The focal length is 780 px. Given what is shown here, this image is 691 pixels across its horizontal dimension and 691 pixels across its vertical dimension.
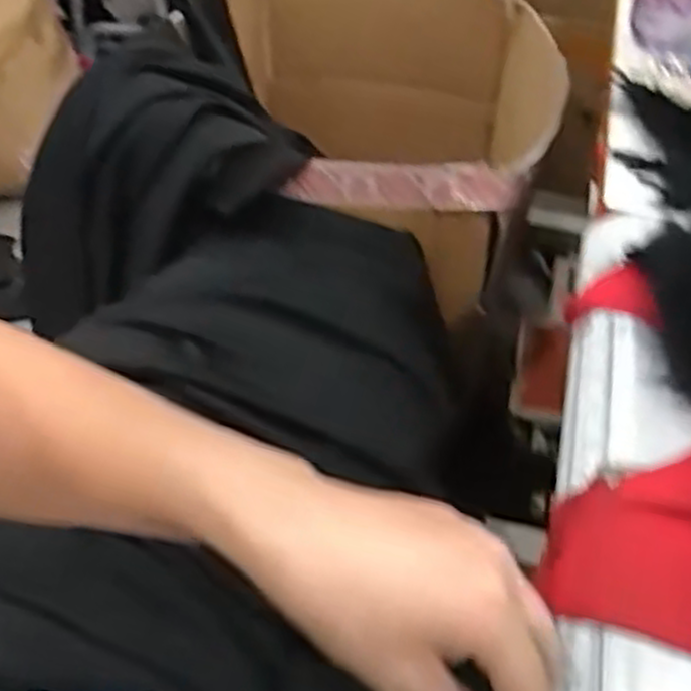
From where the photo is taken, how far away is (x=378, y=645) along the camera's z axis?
292 mm

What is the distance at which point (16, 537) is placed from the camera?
0.632 meters

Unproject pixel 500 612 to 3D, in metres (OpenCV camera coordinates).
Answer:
(0.056, 0.093, 0.286)

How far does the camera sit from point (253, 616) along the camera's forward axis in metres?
0.596

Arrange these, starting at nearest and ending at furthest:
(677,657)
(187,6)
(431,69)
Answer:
(677,657) → (187,6) → (431,69)

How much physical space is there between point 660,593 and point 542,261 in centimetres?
133.9

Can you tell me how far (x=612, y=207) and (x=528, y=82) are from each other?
0.928 meters

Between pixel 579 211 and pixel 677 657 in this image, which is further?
pixel 579 211

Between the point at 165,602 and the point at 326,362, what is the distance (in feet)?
0.873

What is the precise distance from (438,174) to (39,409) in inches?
26.58

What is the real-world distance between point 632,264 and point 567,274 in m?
1.141

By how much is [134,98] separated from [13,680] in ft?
2.211

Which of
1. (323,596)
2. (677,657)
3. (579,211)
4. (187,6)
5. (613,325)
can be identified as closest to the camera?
(323,596)

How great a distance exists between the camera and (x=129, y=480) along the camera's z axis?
1.106ft

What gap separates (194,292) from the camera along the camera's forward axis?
2.631ft

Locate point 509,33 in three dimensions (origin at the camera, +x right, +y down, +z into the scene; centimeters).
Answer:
(30.5, -58.3, 136.9)

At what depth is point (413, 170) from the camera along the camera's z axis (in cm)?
94.2

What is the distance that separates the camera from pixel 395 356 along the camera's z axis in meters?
0.785

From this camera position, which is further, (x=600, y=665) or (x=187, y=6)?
(x=187, y=6)

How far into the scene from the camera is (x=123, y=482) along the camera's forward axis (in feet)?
1.111

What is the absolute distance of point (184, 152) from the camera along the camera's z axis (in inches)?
35.64

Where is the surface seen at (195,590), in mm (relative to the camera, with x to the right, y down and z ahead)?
(-103, 169, 602)
